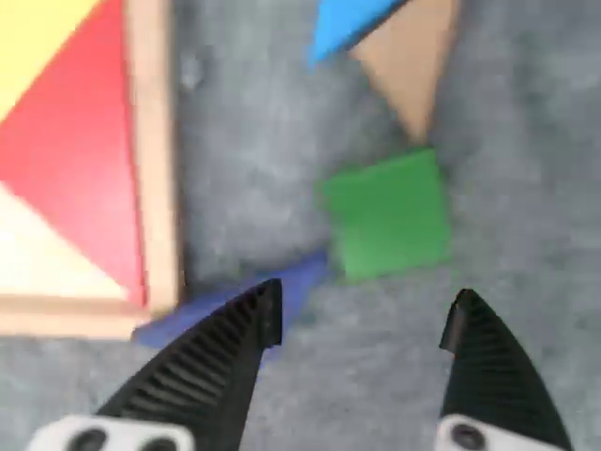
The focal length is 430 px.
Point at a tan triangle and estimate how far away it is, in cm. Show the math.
Location: (408, 70)
Endpoints: (354, 48), (440, 72)
Span in pixels = √((440 − 354)² + (72 − 48)²) = 89 px
Real span ≈ 2.6 cm
Depth = focal length × real span / span in pixels = 430 × 2.6 / 89 = 12.6 cm
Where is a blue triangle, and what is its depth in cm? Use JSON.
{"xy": [353, 24], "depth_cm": 11.7}
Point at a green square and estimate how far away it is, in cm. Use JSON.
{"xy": [384, 215], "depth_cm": 13.5}
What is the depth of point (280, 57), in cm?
12.7
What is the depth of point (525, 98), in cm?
13.0
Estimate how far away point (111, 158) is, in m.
0.13
